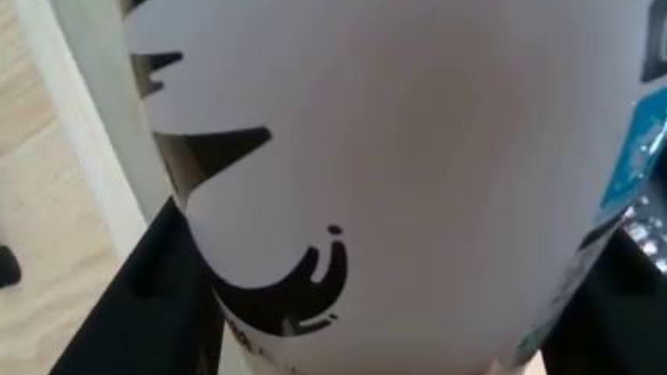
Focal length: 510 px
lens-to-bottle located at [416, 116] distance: 53 mm
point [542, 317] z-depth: 75 mm
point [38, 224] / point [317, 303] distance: 225 mm
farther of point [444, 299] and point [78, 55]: point [78, 55]
